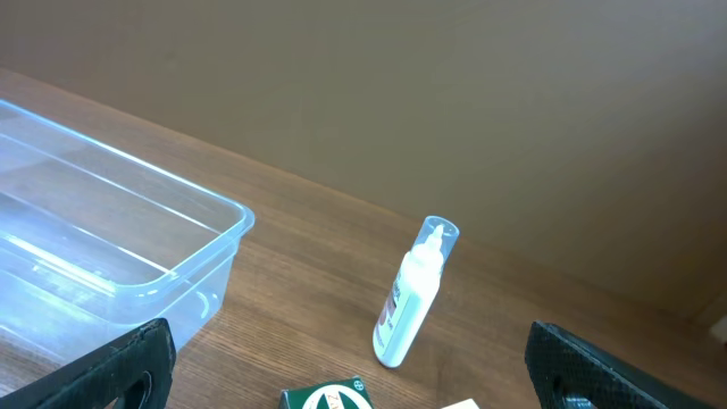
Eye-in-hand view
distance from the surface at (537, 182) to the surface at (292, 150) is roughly 0.399 meters
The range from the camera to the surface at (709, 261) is 0.569 meters.
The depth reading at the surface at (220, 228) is 0.316 meters.
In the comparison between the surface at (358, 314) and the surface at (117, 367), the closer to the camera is the surface at (117, 367).
